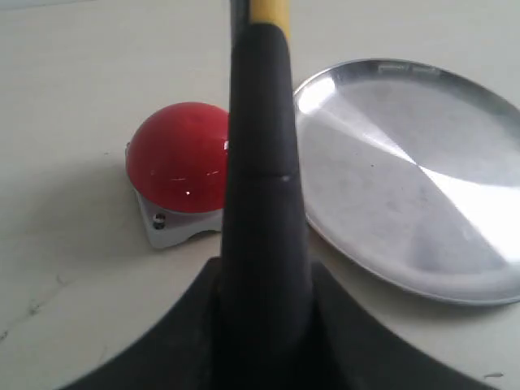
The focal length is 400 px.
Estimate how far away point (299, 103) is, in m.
0.387
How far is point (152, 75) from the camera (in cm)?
40.5
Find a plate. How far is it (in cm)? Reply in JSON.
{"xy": [414, 174], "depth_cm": 35.6}
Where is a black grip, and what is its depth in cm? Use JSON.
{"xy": [265, 203], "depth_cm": 8.8}
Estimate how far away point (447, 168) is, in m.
0.364
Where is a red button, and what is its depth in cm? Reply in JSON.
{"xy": [179, 155], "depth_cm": 25.9}
